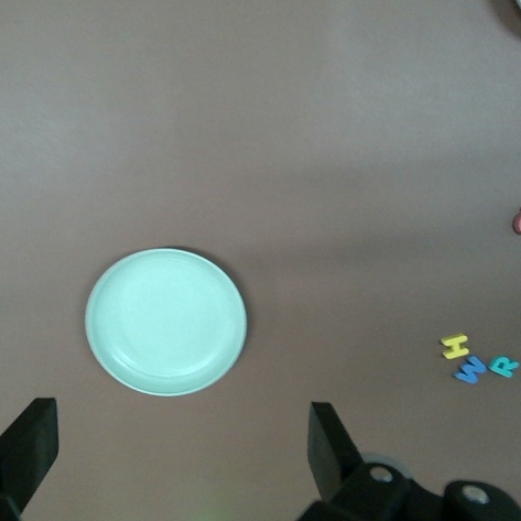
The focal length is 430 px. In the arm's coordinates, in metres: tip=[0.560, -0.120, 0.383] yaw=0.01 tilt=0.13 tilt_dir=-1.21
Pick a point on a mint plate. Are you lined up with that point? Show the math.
Mint plate: at (166, 323)
Where the gripper would land: (189, 252)
Offset right in the image ~ -0.033 m
Offset up in the image ~ -0.099 m
Image right, in the arm's axes = (cos(yaw), sin(yaw)) = (cos(0.01), sin(0.01)) = (1.000, 0.010)
Image up, in the arm's axes = (-sin(yaw), cos(yaw)) = (-0.010, 1.000)
Move = offset right * image right + offset up * image up = -0.033 * (1.000, 0.010) + (-0.099) * (-0.010, 1.000) = (-0.032, -0.099) m
Target = tip + move = (0.560, -0.120) + (-0.032, -0.099) = (0.528, -0.219) m
Distance to move = sqrt((-0.032)**2 + (-0.099)**2) = 0.104 m
Lined up (within 0.02 m)? 0.104 >= 0.02, so no
